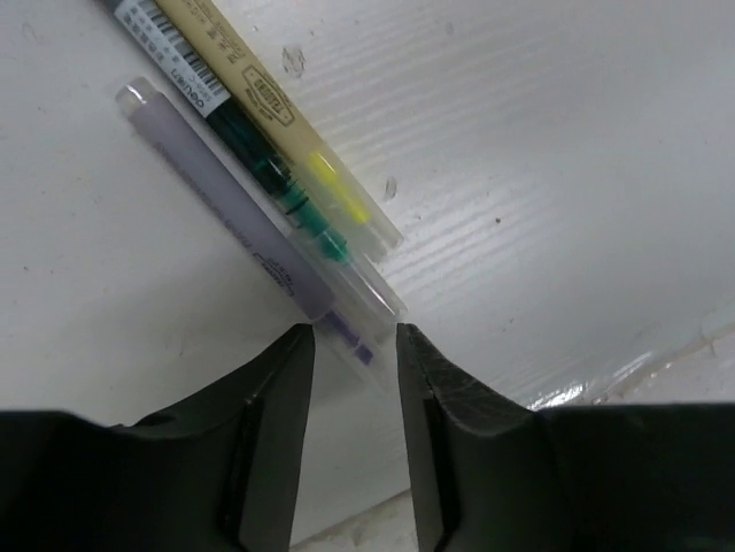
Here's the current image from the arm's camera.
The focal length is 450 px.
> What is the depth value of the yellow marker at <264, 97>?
Close to 122 millimeters.
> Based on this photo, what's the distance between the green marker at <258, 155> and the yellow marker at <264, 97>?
About 16 millimeters.
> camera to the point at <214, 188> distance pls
About 127 millimeters.
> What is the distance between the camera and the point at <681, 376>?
Roughly 192 millimeters from the viewpoint.
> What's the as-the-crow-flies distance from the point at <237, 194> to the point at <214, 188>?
Just about 6 millimeters.
